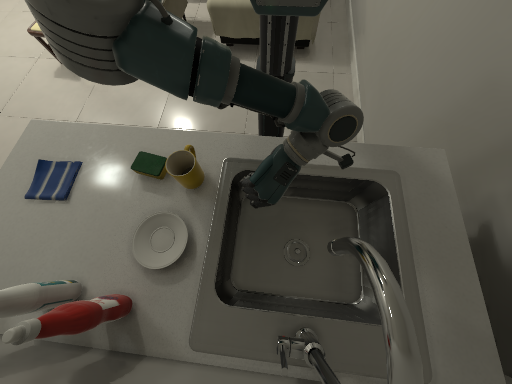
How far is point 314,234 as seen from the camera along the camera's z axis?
698mm

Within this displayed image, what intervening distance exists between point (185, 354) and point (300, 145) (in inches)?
20.43

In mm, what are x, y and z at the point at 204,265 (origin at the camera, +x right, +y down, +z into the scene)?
(-134, 191, 508)

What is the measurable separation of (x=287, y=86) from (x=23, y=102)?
9.819ft

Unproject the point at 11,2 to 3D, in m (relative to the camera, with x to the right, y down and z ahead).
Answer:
(-3.204, -2.483, 2.566)

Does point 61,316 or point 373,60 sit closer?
point 61,316

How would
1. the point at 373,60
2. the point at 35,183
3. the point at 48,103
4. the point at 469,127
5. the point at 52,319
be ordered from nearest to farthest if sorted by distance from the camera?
1. the point at 52,319
2. the point at 35,183
3. the point at 469,127
4. the point at 373,60
5. the point at 48,103

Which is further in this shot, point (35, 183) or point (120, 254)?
point (35, 183)

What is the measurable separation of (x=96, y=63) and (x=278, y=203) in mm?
620

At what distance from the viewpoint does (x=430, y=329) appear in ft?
1.48

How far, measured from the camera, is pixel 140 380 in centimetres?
36.4

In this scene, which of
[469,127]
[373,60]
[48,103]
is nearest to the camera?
[469,127]

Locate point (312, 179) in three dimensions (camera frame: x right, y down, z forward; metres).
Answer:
(0.177, -0.039, 0.615)

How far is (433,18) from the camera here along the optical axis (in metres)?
0.97

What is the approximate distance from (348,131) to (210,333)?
0.51m

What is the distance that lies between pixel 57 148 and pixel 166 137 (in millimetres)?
363

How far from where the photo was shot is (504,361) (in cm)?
57.6

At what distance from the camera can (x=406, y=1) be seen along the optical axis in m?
1.20

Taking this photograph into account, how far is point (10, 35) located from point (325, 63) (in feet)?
12.09

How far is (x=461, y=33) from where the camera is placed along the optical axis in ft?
2.66

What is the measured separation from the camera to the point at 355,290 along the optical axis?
0.63 metres

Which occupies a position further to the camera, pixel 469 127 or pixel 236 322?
pixel 469 127

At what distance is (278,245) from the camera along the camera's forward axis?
2.258 ft
